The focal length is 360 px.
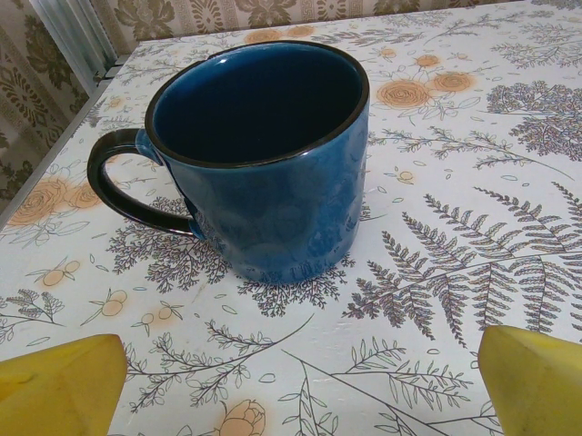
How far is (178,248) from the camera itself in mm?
204

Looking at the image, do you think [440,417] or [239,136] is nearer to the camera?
[440,417]

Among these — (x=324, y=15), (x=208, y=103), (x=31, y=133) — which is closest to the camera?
(x=208, y=103)

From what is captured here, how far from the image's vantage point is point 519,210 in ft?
0.630

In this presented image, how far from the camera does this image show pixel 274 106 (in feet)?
0.583

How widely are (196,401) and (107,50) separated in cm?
44.3

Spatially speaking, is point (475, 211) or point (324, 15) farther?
point (324, 15)

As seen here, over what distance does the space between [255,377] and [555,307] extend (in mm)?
136

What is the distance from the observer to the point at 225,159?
17.7 cm

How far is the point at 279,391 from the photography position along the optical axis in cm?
14.8

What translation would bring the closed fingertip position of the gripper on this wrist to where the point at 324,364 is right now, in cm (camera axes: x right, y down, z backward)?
(1.1, 2.9, -5.9)

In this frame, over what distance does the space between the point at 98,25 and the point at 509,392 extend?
1.672ft

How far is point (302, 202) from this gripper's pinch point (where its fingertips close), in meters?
0.052

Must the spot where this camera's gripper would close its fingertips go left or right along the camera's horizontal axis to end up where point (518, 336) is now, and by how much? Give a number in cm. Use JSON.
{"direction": "right", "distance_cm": 5.0}

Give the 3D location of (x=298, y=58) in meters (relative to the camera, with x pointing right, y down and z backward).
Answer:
(0.002, -0.075, -0.165)

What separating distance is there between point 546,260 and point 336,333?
0.359 feet

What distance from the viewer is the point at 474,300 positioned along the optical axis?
0.163 meters

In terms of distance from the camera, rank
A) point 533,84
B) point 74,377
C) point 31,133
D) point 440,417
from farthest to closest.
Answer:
point 31,133 > point 533,84 > point 440,417 > point 74,377

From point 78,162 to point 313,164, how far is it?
0.236 metres

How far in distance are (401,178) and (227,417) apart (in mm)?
160

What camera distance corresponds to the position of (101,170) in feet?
0.484

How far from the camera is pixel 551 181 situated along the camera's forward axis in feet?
0.664

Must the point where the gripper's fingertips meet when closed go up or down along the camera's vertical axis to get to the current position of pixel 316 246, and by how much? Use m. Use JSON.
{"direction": "up", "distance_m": 0.022}

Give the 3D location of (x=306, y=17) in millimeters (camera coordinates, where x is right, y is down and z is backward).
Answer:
(15, -229, -400)

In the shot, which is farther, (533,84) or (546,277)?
(533,84)

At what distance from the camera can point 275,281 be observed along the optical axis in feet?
0.571

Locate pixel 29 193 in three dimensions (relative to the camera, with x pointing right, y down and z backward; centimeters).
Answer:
(-19.2, -1.8, -25.4)
